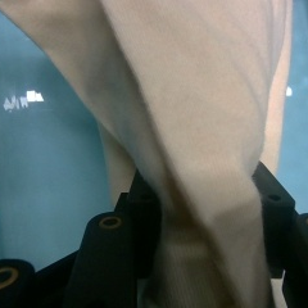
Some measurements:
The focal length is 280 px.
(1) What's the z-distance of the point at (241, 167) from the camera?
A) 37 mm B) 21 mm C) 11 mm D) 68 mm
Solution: D
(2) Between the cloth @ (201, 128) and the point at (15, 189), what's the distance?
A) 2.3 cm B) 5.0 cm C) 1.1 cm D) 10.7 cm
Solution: D
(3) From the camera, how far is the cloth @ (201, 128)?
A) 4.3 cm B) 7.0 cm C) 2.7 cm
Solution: B
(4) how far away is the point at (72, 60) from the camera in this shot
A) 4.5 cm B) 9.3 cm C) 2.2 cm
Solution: B
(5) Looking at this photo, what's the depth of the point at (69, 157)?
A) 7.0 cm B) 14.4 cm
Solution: B
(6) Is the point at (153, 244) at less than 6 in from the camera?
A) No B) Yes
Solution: B
